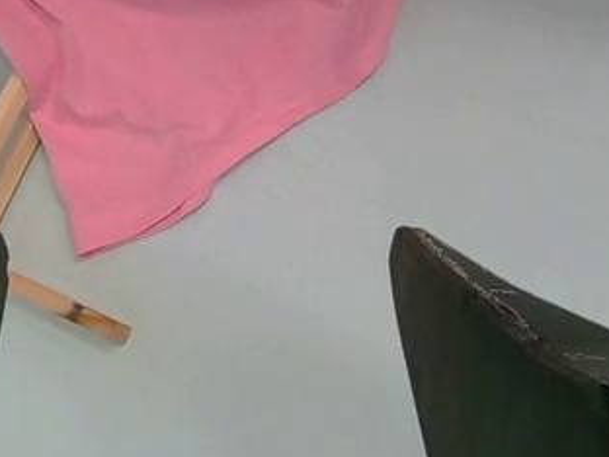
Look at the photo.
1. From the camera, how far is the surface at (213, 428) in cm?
44.2
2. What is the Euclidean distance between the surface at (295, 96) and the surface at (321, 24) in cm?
5.0
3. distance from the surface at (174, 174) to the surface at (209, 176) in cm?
2.4
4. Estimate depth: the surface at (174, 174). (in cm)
49.2
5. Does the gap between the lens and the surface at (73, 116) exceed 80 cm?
no
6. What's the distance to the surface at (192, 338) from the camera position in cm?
46.0
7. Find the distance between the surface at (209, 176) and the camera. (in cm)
48.7
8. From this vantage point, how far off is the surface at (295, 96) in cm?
49.1
